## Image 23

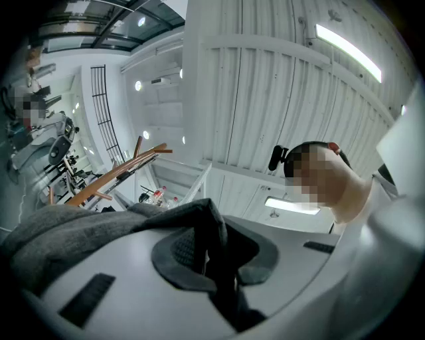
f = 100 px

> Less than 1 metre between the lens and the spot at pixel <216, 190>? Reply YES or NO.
NO
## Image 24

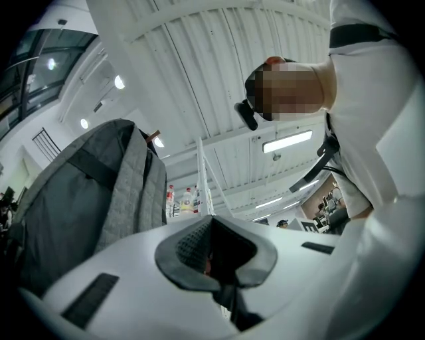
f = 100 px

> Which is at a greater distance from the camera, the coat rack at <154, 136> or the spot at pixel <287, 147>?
Comparing the spot at pixel <287, 147> and the coat rack at <154, 136>, the more distant object is the spot at pixel <287, 147>.
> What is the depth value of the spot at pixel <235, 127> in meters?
The distance between the lens and the spot at pixel <235, 127> is 1.73 metres.
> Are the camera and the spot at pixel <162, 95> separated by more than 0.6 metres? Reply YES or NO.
YES
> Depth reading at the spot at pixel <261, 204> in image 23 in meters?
Relative to the camera, the spot at pixel <261, 204> in image 23 sits at a depth of 2.22 metres.
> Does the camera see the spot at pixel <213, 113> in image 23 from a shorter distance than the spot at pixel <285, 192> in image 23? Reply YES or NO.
YES
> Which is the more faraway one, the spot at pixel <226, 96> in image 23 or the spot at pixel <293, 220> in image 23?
Of the spot at pixel <226, 96> in image 23 and the spot at pixel <293, 220> in image 23, the camera is farther from the spot at pixel <293, 220> in image 23.
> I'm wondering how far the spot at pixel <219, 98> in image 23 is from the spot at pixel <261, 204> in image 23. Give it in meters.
The vector from the spot at pixel <261, 204> in image 23 to the spot at pixel <219, 98> in image 23 has a length of 2.39 metres.
